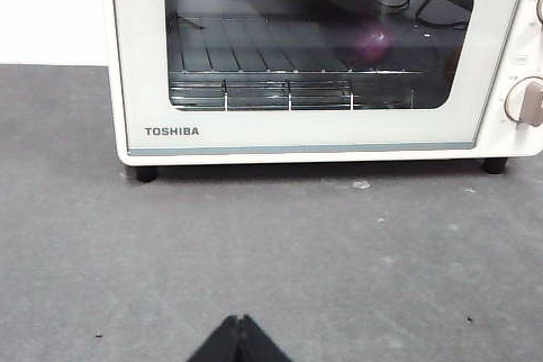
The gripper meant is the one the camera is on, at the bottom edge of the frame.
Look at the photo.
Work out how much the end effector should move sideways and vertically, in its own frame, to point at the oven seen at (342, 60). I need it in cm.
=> right by 7.7cm and up by 5.6cm
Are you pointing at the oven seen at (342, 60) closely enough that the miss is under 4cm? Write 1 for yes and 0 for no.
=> 0
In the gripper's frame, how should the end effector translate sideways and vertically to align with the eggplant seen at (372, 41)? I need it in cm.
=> right by 9.9cm and up by 6.9cm
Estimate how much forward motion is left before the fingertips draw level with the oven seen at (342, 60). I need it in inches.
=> 11.9in
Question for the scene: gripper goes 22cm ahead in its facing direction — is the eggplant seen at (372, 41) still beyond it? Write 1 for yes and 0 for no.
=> 1
